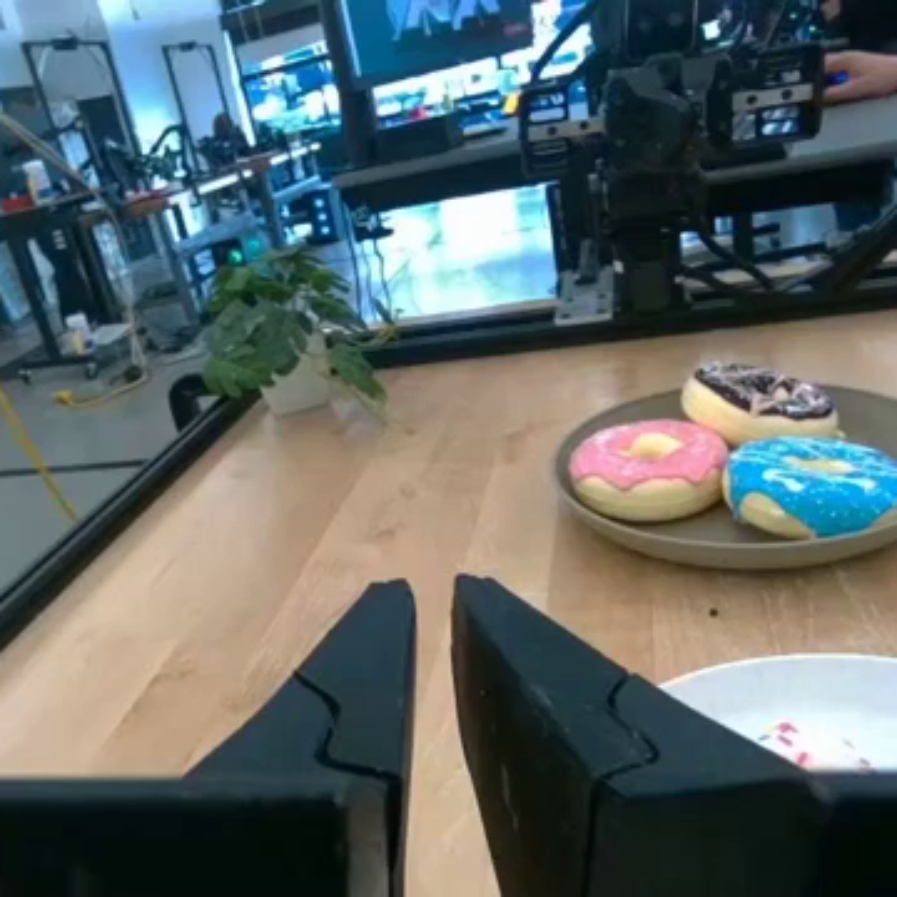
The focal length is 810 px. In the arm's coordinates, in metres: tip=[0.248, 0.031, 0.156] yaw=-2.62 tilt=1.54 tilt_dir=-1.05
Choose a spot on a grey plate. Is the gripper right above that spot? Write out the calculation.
Grey plate: pixel (676, 539)
Where the gripper would land: below the image
Gap right in the image ≈ 0.114 m
Gap up in the image ≈ 0.235 m
Image right, in the arm's axes = (cos(yaw), sin(yaw)) = (cos(-2.62), sin(-2.62)) = (-0.867, -0.498)
Image up, in the arm's axes = (-sin(yaw), cos(yaw)) = (0.498, -0.867)
Move = gap right × image right + gap up × image up = 0.114 × (-0.867, -0.498) + 0.235 × (0.498, -0.867) = (0.018, -0.261) m
Goal = tip + move = (0.248, 0.031) + (0.018, -0.261) = (0.266, -0.230) m
Distance to move = √(0.018² + (-0.261)²) = 0.262 m
Lined up (within 0.02 m)? 0.262 ≥ 0.02, so no
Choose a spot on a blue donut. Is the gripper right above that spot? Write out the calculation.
Blue donut: pixel (835, 484)
Where the gripper would land: below the image
Gap right in the image ≈ 0.188 m
Gap up in the image ≈ 0.237 m
Image right, in the arm's axes = (cos(yaw), sin(yaw)) = (cos(-2.62), sin(-2.62)) = (-0.867, -0.498)
Image up, in the arm's axes = (-sin(yaw), cos(yaw)) = (0.498, -0.867)
Move = gap right × image right + gap up × image up = 0.188 × (-0.867, -0.498) + 0.237 × (0.498, -0.867) = (-0.045, -0.299) m
Goal = tip + move = (0.248, 0.031) + (-0.045, -0.299) = (0.203, -0.268) m
Distance to move = √((-0.045)² + (-0.299)²) = 0.302 m
Lined up (within 0.02 m)? 0.302 ≥ 0.02, so no
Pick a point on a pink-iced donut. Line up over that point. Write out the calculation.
Pink-iced donut: pixel (649, 464)
Where the gripper would land: below the image
Gap right in the image ≈ 0.124 m
Gap up in the image ≈ 0.299 m
Image right, in the arm's axes = (cos(yaw), sin(yaw)) = (cos(-2.62), sin(-2.62)) = (-0.867, -0.498)
Image up, in the arm's axes = (-sin(yaw), cos(yaw)) = (0.498, -0.867)
Move = gap right × image right + gap up × image up = 0.124 × (-0.867, -0.498) + 0.299 × (0.498, -0.867) = (0.041, -0.321) m
Goal = tip + move = (0.248, 0.031) + (0.041, -0.321) = (0.289, -0.290) m
Distance to move = √(0.041² + (-0.321)²) = 0.324 m
Lined up to begin with (within 0.02 m)? 0.324 ≥ 0.02, so no
